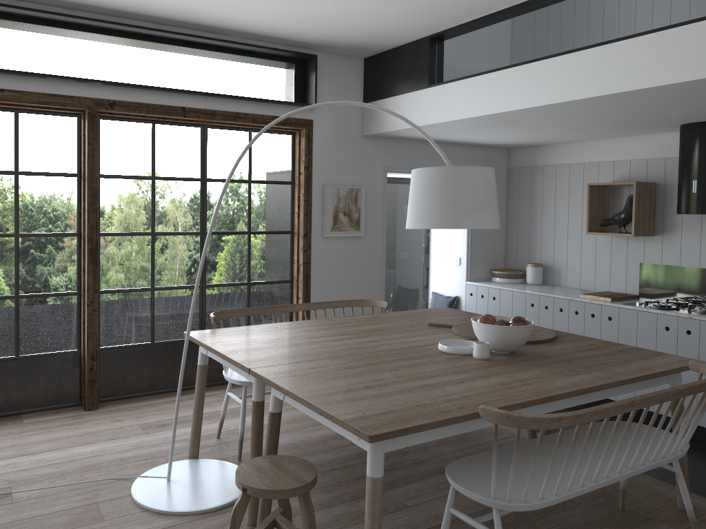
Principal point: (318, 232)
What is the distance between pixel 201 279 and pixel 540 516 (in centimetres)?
301

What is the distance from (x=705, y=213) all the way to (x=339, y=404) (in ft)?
11.7

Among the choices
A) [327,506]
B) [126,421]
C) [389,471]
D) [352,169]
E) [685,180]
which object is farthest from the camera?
[352,169]

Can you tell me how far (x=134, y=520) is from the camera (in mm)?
2874

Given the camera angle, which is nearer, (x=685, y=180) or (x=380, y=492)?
(x=380, y=492)

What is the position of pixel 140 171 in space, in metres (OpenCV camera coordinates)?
(-1.36, -0.47, 4.67)

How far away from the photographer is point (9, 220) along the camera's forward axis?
422 cm

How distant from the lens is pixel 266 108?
16.5 ft

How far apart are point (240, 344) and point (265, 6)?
2.30 meters

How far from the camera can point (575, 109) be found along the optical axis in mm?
3967

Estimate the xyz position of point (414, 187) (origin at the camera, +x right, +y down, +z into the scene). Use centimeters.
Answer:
(46, -21, 291)

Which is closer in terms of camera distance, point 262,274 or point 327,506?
point 327,506

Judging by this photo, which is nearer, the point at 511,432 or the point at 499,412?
the point at 499,412

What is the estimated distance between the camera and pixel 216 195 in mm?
4993

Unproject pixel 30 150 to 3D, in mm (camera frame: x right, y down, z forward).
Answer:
(-2016, -571, 4272)

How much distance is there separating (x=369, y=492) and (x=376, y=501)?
3cm

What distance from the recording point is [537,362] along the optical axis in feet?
9.67

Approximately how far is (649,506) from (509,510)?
1434 mm

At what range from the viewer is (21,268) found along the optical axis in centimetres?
427

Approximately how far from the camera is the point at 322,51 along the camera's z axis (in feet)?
17.3

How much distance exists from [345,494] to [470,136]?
3.47m

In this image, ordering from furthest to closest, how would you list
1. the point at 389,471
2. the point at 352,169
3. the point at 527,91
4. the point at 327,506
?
the point at 352,169 > the point at 527,91 > the point at 389,471 > the point at 327,506

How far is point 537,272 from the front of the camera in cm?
600
